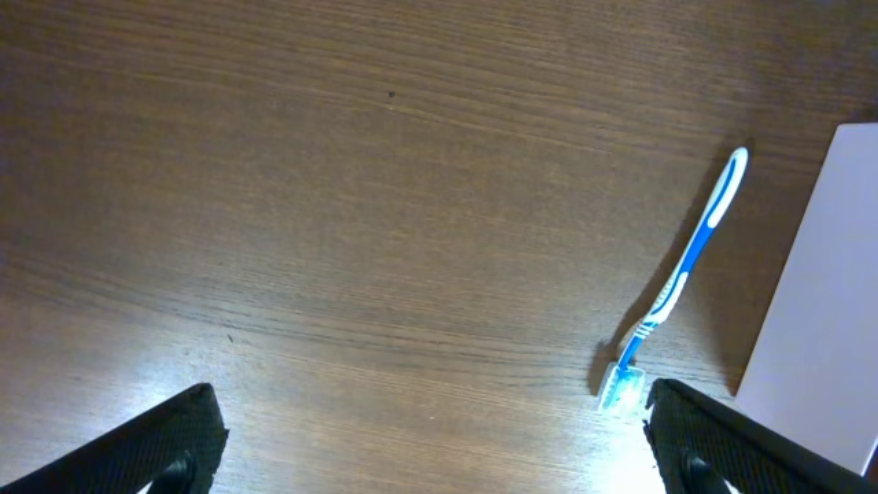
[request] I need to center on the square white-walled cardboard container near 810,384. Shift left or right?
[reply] right
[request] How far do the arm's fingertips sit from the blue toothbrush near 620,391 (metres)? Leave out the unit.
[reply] 0.249
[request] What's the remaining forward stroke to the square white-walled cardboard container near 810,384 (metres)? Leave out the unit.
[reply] 0.112
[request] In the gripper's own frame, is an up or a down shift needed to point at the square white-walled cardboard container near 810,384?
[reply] down
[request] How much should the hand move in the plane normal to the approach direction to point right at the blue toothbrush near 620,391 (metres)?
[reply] right by 0.123, down by 0.149
